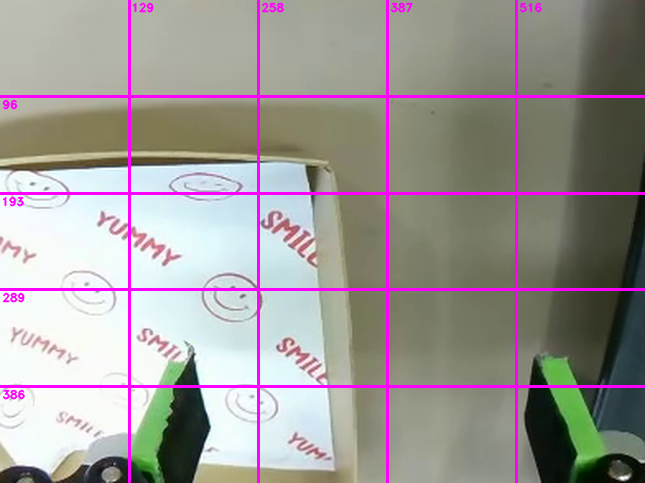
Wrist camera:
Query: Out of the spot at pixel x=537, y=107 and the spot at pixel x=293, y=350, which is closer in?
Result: spot at pixel x=537, y=107
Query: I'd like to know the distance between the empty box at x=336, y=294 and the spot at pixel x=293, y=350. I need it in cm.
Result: 2.8
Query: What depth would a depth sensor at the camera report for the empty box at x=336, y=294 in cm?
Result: 16.6
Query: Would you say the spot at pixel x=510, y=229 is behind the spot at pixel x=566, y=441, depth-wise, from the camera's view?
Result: Yes
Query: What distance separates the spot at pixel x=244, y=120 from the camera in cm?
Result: 14.8
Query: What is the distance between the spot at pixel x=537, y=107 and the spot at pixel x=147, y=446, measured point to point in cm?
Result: 11.7
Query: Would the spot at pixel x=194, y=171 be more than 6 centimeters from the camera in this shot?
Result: Yes
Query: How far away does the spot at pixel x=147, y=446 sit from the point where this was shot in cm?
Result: 10.4
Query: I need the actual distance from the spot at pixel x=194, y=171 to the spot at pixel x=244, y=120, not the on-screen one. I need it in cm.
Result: 2.0
